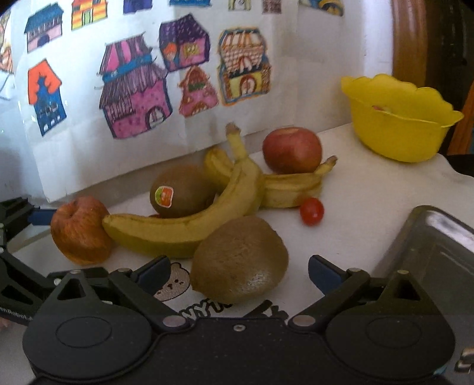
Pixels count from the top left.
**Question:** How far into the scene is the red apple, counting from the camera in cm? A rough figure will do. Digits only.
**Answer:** 23

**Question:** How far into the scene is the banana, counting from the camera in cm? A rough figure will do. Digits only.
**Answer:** 17

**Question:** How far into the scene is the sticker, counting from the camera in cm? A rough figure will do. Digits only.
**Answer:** 19

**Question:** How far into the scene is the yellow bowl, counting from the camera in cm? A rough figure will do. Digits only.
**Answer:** 22

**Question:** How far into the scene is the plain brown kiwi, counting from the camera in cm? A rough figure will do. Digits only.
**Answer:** 13

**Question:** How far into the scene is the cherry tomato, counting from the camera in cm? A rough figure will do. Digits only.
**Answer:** 20

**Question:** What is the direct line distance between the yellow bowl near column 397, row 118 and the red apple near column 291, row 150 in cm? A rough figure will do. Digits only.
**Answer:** 16

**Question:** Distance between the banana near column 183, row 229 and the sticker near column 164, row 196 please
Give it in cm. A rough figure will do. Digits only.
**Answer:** 4

